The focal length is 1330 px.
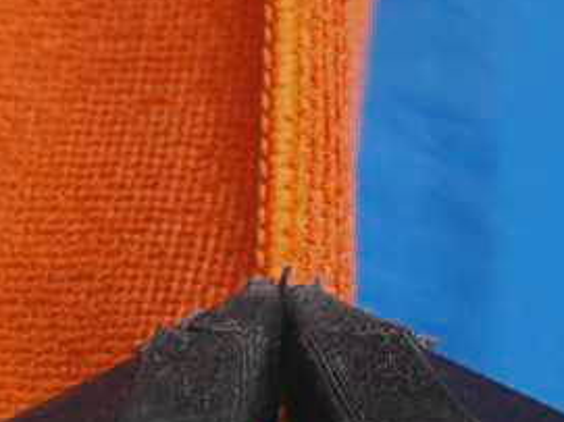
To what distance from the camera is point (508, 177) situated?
23.5 cm

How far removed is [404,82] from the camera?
237 millimetres

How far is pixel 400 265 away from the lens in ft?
0.743

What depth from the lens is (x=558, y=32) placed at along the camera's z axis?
0.246 m

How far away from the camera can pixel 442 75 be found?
238 millimetres

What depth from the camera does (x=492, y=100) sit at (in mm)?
239

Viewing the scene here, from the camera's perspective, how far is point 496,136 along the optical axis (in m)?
0.237

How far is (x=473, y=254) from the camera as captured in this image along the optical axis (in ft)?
0.751

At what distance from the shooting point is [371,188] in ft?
0.754
